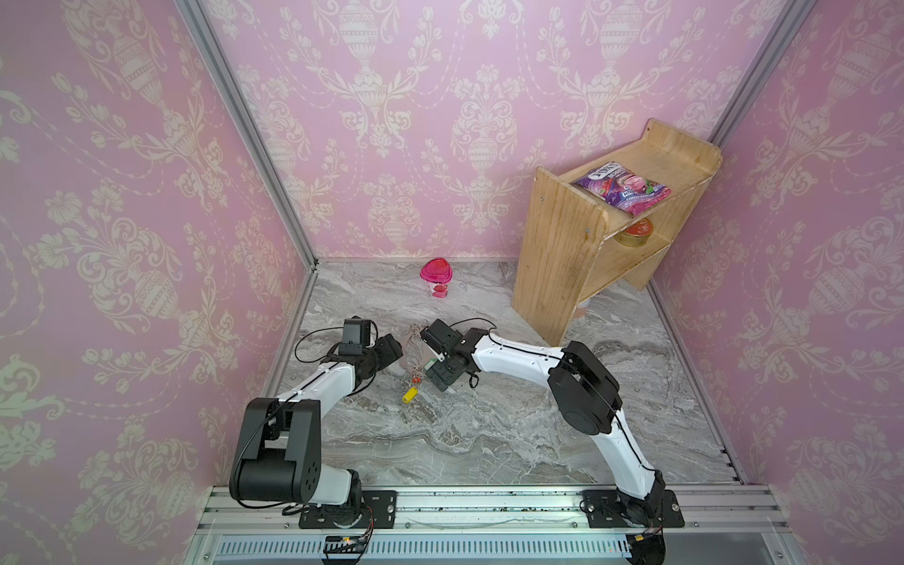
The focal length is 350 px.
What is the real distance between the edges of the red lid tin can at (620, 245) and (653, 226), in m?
0.101
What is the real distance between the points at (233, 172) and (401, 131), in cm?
43.4
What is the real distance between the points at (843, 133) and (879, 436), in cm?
53.0
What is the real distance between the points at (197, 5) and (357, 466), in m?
1.033
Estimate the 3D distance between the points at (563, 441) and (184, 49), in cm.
118.8
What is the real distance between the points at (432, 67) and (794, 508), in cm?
122.4
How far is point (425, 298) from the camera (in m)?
1.129
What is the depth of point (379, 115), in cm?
89.3
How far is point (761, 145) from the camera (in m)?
0.810
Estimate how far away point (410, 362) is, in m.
0.978
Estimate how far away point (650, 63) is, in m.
0.800
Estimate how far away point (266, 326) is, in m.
1.005
